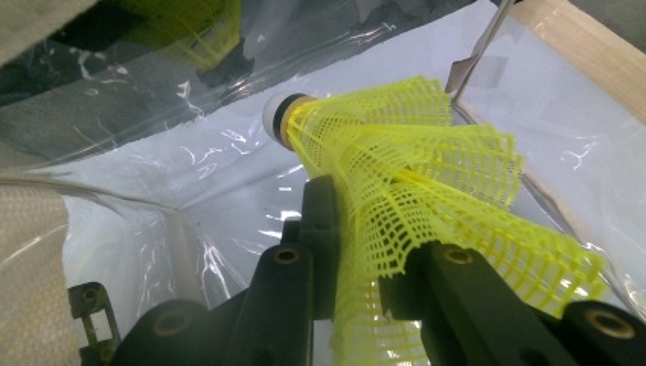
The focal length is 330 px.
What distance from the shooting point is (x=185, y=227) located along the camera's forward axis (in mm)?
229

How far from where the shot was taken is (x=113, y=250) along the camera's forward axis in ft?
0.741

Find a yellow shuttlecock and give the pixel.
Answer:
[412,191]

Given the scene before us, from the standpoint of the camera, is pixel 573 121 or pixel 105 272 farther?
pixel 573 121

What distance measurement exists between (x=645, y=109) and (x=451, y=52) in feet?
0.540

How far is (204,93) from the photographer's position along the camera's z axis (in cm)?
28.7

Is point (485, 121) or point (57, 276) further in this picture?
point (485, 121)

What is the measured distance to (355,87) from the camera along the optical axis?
285 millimetres

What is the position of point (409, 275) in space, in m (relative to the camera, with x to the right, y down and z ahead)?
(0.020, 0.021, 0.074)

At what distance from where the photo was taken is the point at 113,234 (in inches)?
9.11

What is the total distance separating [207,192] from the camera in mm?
244

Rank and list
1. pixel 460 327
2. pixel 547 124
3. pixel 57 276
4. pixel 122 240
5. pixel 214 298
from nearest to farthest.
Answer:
pixel 460 327 → pixel 57 276 → pixel 214 298 → pixel 122 240 → pixel 547 124

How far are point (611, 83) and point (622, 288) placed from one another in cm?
19.6

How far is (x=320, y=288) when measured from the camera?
0.253 feet

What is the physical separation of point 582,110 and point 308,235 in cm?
29.3

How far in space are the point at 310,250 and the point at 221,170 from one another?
0.642 feet

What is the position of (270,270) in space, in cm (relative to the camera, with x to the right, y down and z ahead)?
(-1.0, 1.8, 6.7)

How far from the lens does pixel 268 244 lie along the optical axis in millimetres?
223
